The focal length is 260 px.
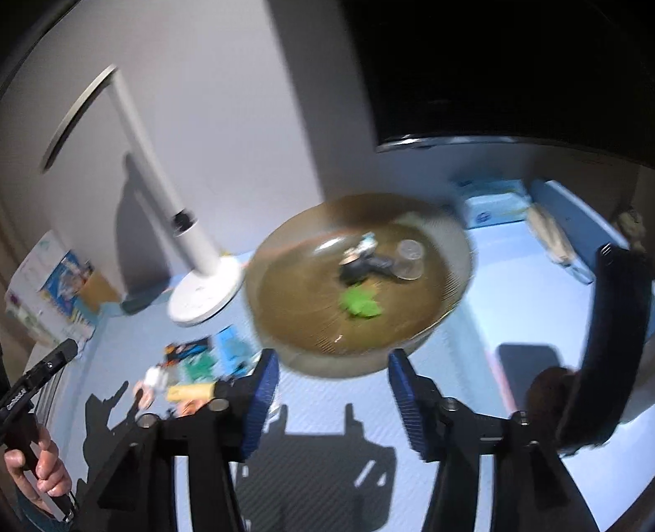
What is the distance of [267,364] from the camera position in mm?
101

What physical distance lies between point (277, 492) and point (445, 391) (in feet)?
0.626

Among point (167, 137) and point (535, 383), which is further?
point (167, 137)

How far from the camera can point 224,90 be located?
0.307 m

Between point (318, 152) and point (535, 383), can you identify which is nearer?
point (535, 383)

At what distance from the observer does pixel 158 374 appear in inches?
11.11

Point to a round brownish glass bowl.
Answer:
(286, 310)

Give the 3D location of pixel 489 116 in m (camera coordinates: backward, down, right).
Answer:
(-0.249, -0.205, 0.211)

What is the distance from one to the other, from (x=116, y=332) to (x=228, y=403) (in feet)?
1.860

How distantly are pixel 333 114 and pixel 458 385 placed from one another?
0.396 m

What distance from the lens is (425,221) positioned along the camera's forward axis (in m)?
0.346

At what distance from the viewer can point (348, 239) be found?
402mm

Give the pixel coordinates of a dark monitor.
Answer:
(514, 69)

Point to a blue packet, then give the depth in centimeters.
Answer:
[494,202], 35.5 centimeters

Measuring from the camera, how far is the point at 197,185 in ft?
1.317

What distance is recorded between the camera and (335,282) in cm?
35.7

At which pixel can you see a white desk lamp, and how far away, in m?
(203, 294), 0.399 m

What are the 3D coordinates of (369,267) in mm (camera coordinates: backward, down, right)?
(-330, 1, 54)

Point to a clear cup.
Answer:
(409, 258)

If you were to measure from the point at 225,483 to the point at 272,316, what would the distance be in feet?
0.823

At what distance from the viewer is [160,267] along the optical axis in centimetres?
50.9

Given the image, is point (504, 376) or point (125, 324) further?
point (125, 324)
